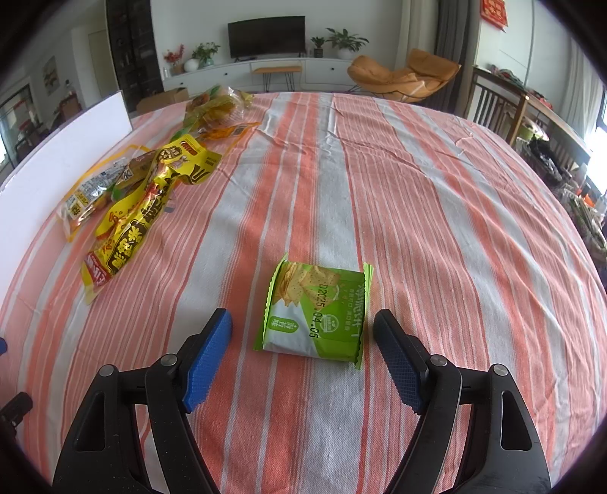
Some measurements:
Of point x=415, y=151 and point x=112, y=191, the more remote from the camera is point x=415, y=151.
Point x=222, y=130 sits 25.5 cm from the camera.
Depth-wise, of point x=134, y=146 and point x=296, y=86, the nearer is point x=134, y=146.
Looking at point x=453, y=168 and point x=245, y=274, the camera sits closer to point x=245, y=274.
